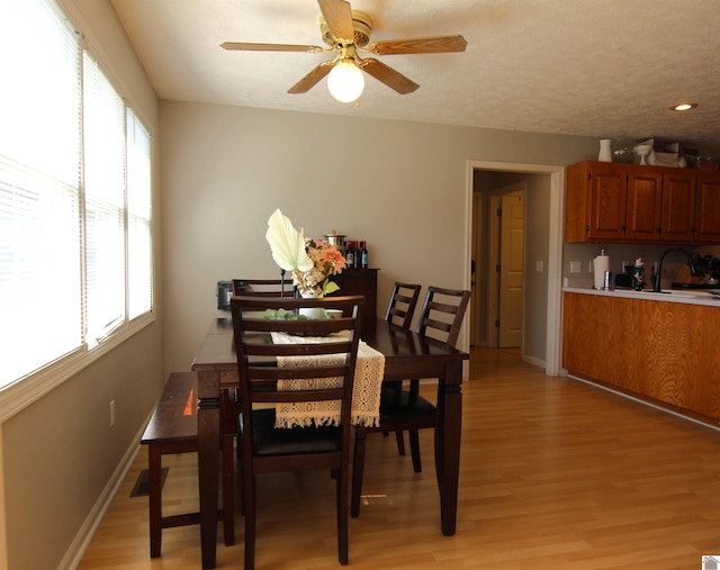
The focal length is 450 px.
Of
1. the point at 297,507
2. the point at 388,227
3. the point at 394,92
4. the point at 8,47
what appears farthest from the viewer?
the point at 388,227

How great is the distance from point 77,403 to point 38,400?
37 centimetres

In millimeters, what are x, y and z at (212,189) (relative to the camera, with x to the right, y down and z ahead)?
(-1255, -811, 3781)

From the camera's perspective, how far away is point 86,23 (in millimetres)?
1856

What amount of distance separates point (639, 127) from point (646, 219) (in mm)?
879

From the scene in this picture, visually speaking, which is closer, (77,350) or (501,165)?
(77,350)

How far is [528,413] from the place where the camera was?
3.48 meters

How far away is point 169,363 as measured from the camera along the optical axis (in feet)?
12.3

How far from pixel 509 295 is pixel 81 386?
5194 millimetres

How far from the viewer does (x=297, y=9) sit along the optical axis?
2.29 metres

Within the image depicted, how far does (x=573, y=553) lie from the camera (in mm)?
1785

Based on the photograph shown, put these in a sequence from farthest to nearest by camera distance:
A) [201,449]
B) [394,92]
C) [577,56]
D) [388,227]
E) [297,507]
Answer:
[388,227] → [394,92] → [577,56] → [297,507] → [201,449]

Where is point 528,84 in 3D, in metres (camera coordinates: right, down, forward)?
(1.22, -1.45, 3.22)

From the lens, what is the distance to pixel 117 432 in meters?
2.34

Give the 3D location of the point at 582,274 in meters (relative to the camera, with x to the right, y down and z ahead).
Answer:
(2.31, -0.11, 4.64)

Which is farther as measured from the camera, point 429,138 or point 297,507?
point 429,138

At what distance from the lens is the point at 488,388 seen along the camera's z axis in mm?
4145

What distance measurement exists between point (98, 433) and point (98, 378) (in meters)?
0.25

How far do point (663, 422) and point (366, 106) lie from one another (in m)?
3.36

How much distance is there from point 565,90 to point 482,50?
100cm

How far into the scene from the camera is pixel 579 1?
2.20 m

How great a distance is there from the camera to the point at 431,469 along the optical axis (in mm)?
2496

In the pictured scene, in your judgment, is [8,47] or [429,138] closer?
[8,47]
